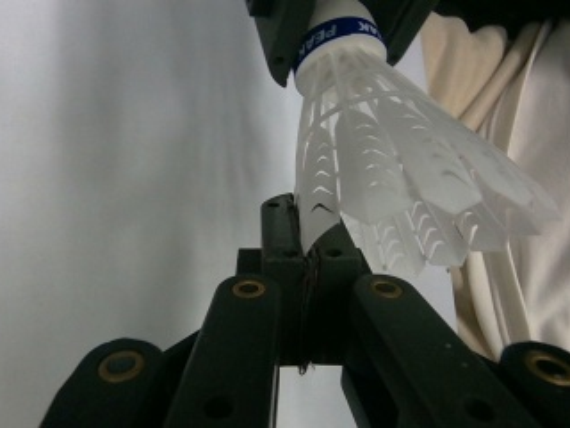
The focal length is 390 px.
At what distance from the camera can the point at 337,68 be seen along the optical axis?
0.083m

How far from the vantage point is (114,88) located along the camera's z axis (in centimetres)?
18.3

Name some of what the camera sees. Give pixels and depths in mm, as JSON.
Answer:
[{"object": "skirt", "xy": [405, 179], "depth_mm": 76}]

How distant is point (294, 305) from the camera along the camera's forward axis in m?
0.084

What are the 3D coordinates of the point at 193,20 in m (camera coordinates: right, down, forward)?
(-0.047, -0.099, 0.195)

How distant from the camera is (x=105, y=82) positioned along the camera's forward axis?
18.2 cm

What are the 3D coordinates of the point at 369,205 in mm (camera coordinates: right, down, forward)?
(17, -2, 78)

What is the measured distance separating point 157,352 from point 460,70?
0.941ft

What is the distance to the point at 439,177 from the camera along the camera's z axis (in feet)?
0.246

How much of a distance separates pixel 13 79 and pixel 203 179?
101 mm

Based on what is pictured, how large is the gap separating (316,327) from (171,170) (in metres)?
0.125

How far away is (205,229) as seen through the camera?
0.184 metres

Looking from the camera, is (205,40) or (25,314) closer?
(25,314)

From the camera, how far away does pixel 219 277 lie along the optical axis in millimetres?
182

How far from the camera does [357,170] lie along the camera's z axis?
0.261ft

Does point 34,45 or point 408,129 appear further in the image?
point 34,45

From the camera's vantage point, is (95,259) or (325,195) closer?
(325,195)

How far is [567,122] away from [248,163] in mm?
200
